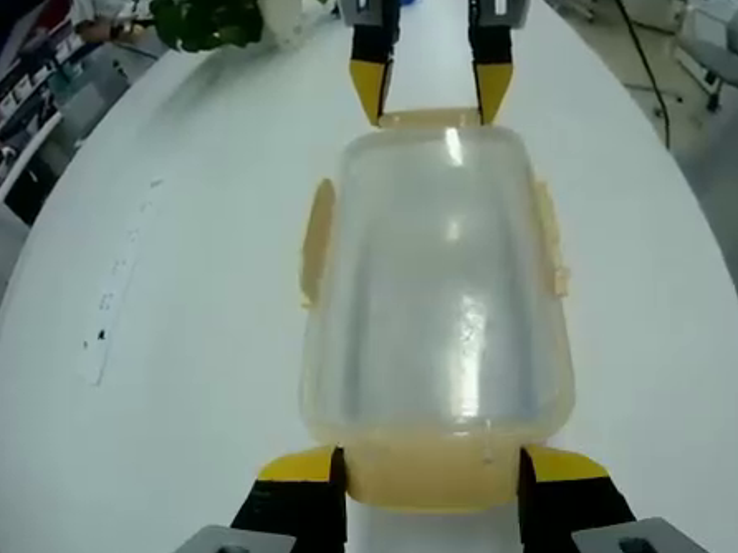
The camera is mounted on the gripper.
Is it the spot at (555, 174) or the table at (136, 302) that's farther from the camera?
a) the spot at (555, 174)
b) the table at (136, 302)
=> b
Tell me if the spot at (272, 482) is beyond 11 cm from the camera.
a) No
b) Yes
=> a
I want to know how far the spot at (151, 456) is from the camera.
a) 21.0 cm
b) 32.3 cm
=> a
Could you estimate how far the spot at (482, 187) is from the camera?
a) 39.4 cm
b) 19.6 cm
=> b
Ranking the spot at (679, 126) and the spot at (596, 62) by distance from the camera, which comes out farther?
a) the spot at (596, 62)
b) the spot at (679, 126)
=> b
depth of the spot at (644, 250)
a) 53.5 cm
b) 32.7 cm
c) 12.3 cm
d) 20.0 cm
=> d
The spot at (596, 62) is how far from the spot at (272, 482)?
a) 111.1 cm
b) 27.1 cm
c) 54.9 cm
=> c
